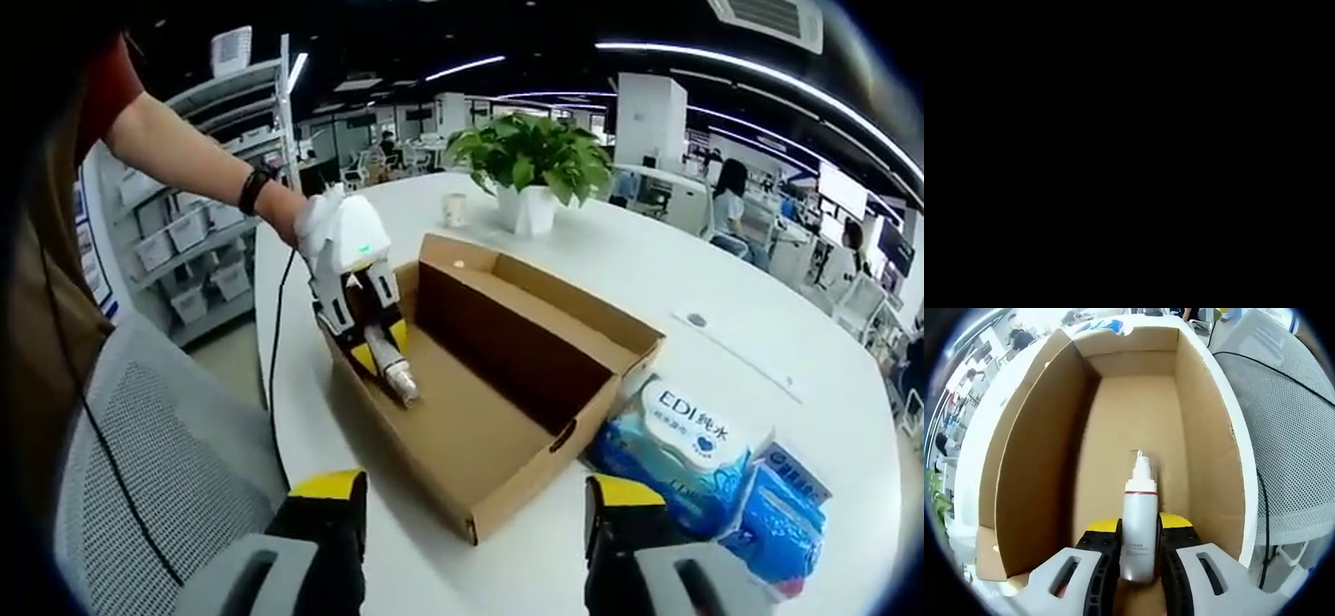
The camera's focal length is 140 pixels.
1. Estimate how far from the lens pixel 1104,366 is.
0.180 meters
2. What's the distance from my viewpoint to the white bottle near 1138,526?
0.092 meters
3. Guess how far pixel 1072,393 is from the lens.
0.157 meters
